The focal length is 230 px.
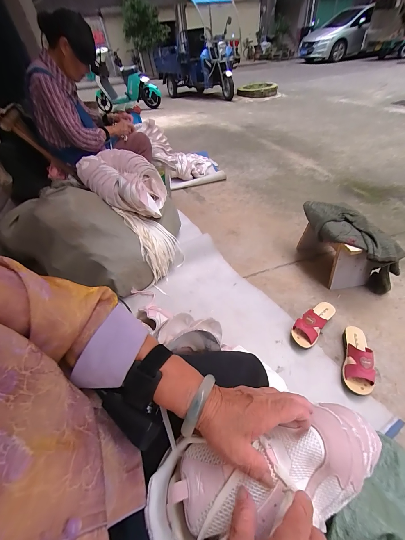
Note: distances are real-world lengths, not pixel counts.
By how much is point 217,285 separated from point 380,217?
1.136m

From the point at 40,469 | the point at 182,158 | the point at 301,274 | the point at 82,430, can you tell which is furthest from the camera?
the point at 182,158

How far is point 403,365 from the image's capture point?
0.732 m

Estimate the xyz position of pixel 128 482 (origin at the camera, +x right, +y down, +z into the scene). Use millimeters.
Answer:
(-86, 246, 276)

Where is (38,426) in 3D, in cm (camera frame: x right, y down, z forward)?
(-13.5, 12.9, 19.8)

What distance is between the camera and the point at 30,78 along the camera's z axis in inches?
37.02

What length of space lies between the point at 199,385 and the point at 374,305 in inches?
36.33

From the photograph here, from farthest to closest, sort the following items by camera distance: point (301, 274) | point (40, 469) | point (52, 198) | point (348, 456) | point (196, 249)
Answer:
point (196, 249) > point (301, 274) > point (52, 198) > point (348, 456) > point (40, 469)

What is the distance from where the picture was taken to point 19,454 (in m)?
0.171

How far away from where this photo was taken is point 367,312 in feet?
2.856

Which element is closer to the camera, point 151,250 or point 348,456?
point 348,456

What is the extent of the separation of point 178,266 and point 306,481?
92.2 centimetres

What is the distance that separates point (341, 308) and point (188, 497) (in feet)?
2.808

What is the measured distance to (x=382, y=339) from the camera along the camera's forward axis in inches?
31.26

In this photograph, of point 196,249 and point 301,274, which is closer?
point 301,274

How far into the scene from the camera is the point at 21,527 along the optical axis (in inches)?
5.83

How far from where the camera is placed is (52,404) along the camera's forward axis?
21.3 centimetres

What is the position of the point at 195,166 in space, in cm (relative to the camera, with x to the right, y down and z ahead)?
(-5.0, -79.2, 174.7)

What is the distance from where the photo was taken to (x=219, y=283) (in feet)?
3.381

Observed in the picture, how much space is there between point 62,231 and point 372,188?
1904mm

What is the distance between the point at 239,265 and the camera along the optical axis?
110.1 centimetres

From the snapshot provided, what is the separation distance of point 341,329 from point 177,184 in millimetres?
1432

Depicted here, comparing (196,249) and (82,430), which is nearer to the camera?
(82,430)
